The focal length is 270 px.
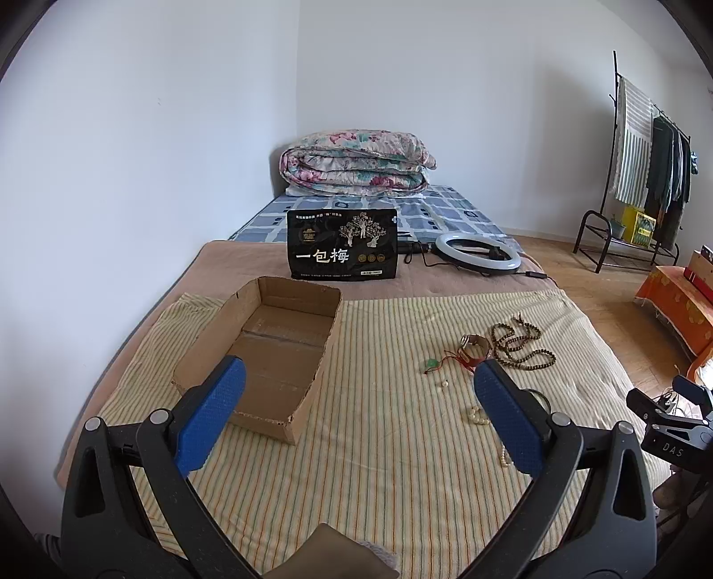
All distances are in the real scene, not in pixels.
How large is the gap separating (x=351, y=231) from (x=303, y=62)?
4.905 feet

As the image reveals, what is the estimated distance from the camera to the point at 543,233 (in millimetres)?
1834

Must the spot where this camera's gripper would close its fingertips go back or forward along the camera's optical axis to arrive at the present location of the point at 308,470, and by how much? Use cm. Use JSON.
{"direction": "forward", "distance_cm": 12.2}

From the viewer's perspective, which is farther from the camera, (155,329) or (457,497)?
(155,329)

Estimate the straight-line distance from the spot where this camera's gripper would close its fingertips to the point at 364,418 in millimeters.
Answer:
232

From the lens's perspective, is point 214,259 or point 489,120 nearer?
point 214,259

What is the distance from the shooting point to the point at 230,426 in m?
0.29

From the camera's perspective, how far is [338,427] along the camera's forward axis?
1.000ft

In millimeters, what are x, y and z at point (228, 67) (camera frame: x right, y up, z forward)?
(-419, 694, 614)

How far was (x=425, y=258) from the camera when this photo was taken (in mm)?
714

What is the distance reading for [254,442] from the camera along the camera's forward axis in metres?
0.28

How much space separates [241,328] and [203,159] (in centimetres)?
52.6

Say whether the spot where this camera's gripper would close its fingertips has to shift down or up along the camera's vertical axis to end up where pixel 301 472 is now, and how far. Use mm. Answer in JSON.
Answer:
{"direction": "down", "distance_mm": 181}

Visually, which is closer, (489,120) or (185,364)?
(185,364)

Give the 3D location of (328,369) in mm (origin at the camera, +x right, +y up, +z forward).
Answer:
(-43, -129, 388)

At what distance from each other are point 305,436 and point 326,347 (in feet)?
0.39

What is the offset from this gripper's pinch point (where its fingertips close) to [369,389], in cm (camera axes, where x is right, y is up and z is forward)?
(1.6, -11.4, 22.4)

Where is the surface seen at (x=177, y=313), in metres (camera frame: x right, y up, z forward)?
(-0.363, -0.065, 0.467)

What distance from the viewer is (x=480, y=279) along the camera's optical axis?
2.043ft

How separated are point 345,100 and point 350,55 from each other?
1.079 ft

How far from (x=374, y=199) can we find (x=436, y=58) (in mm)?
1108

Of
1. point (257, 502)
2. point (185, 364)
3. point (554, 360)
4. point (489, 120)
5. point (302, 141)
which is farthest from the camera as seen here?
point (489, 120)

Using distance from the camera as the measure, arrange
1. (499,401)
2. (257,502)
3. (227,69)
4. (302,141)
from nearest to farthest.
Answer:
1. (499,401)
2. (257,502)
3. (227,69)
4. (302,141)

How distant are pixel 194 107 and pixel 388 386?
0.79 metres

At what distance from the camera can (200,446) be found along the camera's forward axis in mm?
66

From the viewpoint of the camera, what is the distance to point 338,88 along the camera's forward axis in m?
1.40

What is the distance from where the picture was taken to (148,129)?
0.39 metres
